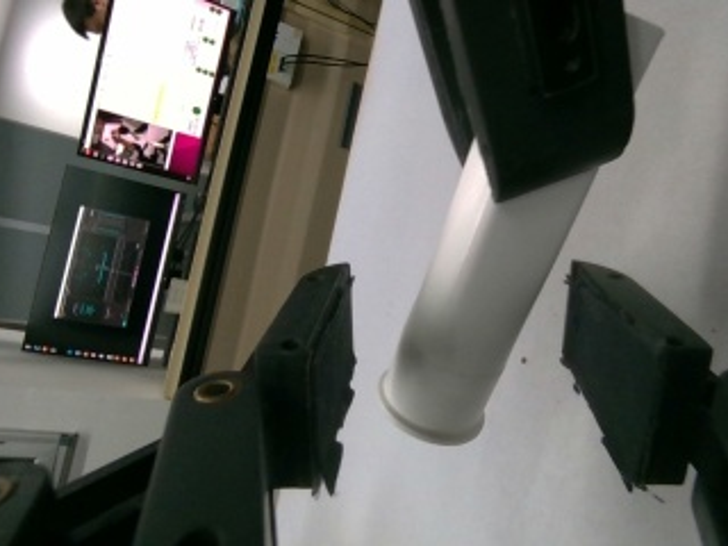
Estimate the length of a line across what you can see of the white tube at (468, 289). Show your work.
Actual size ≈ 2.2 cm
Endpoints: (428, 273), (528, 313)
Size in pixels = √((528 - 428)² + (313 - 273)²) = 108 px
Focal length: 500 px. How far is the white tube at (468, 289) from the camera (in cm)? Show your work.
Distance from the camera = focal length · actual size / size in pixels = 500 · 2.2 / 108 = 10.2 cm
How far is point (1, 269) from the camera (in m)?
1.619
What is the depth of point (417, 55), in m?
0.350
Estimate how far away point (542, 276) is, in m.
0.100
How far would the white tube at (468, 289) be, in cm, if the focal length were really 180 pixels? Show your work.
Distance from the camera = focal length · actual size / size in pixels = 180 · 2.2 / 108 = 3.7 cm
